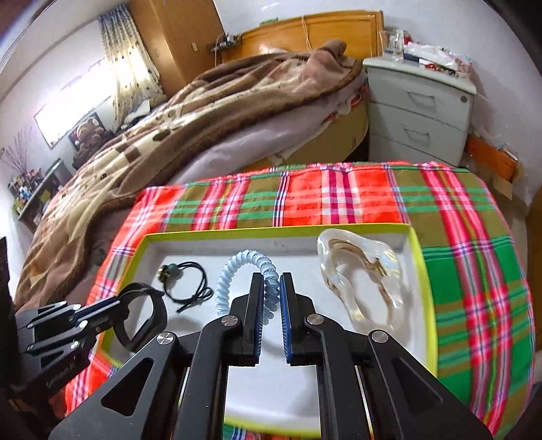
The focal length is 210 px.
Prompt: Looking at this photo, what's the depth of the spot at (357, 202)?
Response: approximately 8.2 in

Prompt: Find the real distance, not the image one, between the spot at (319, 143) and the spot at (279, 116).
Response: approximately 7.2 in

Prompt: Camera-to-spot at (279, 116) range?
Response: approximately 18.4 in

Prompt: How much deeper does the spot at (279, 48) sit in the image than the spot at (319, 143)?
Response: approximately 15.5 in

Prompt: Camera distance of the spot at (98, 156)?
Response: approximately 37.8 in

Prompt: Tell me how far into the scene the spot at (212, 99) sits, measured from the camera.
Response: approximately 30.9 in

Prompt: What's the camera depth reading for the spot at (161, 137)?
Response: approximately 25.1 in

